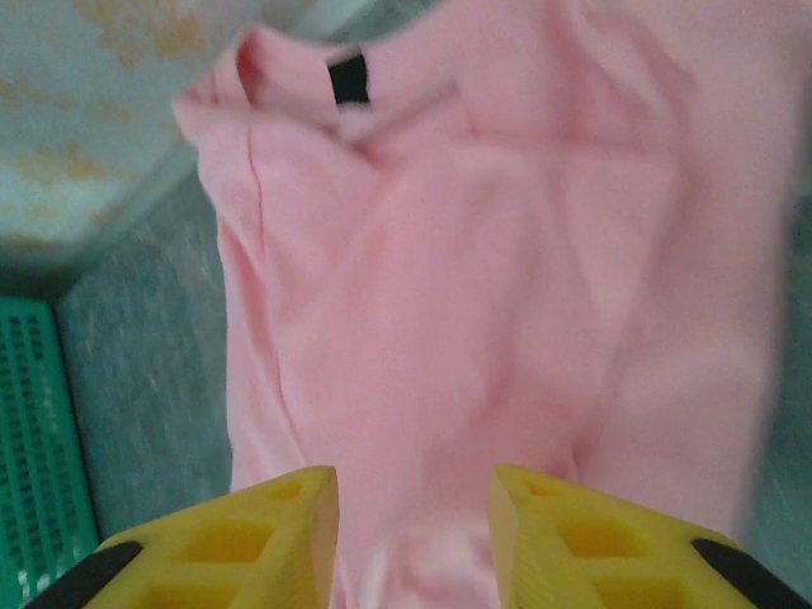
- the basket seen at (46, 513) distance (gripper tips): 445 mm.
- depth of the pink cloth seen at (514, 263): 159 mm.
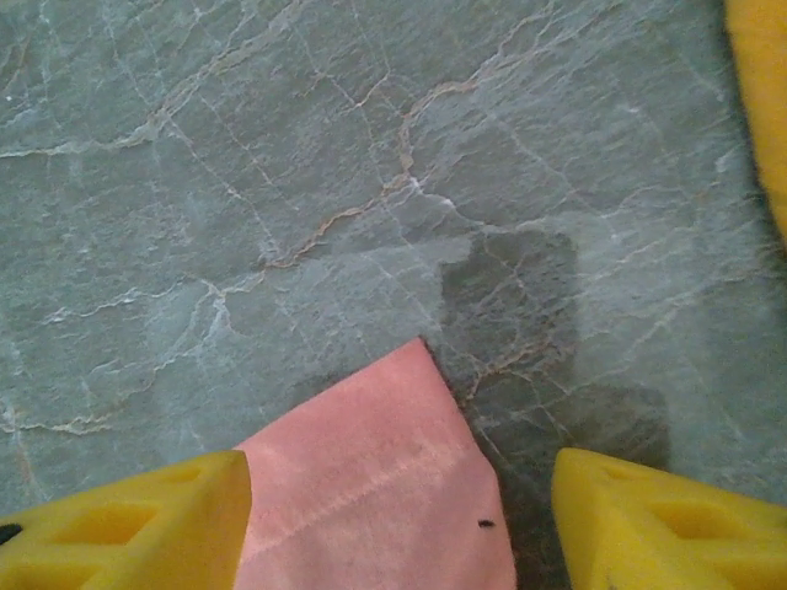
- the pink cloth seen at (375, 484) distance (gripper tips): 9 mm.
